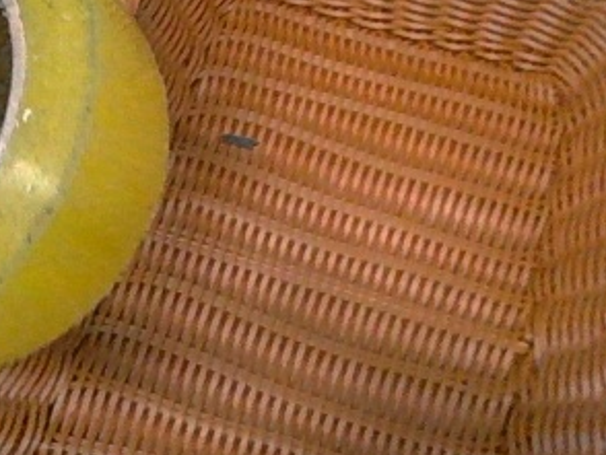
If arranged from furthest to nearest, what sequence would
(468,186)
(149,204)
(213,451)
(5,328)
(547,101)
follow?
(547,101), (468,186), (213,451), (149,204), (5,328)

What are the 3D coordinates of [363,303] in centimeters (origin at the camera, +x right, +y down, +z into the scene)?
(2.4, 3.1, 34.3)

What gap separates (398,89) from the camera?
38.8 centimetres

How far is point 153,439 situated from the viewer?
1.016 feet

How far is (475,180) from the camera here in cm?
37.4

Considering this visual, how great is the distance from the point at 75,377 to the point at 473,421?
15.5 cm

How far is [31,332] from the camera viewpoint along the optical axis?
16.5 cm

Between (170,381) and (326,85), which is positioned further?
(326,85)

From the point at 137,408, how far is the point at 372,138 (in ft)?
0.514

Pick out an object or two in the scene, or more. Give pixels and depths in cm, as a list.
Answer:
- tape [75, 171]: 14.4 cm
- basket [405, 276]: 35.1 cm

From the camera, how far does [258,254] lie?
345 millimetres

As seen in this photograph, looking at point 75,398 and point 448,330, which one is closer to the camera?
point 75,398

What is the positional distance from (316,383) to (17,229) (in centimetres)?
20.3

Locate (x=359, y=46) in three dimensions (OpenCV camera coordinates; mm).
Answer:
(27, -88, 397)

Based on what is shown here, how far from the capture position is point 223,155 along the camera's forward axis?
14.26 inches

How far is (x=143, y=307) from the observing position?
32.9 cm

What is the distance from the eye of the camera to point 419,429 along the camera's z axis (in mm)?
328

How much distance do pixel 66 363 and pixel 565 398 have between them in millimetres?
188
